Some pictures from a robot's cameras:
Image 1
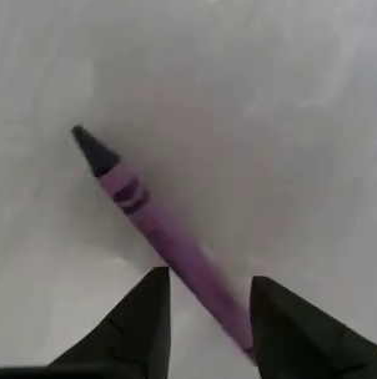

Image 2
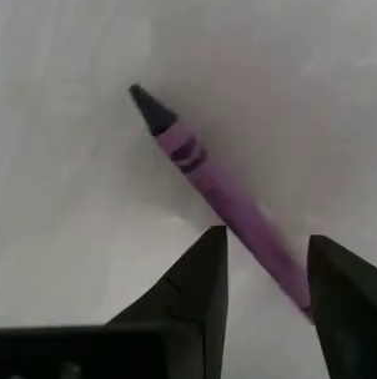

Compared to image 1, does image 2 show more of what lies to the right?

No.

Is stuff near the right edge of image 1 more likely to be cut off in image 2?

Yes.

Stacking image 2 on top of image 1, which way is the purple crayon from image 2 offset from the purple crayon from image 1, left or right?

Right.

